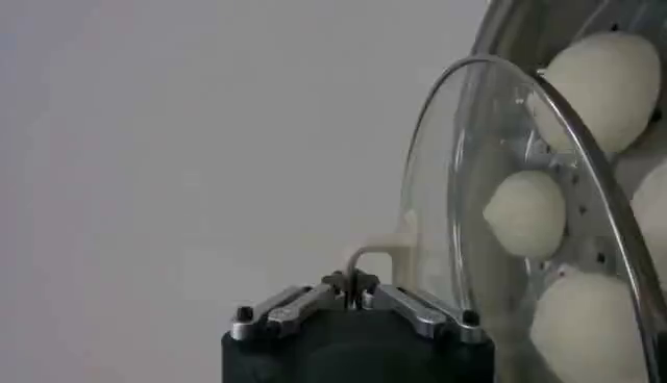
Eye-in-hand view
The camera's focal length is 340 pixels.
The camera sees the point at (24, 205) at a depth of 53 centimeters.
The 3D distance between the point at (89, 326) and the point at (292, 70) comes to 54 centimeters.
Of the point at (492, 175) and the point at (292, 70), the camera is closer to the point at (492, 175).
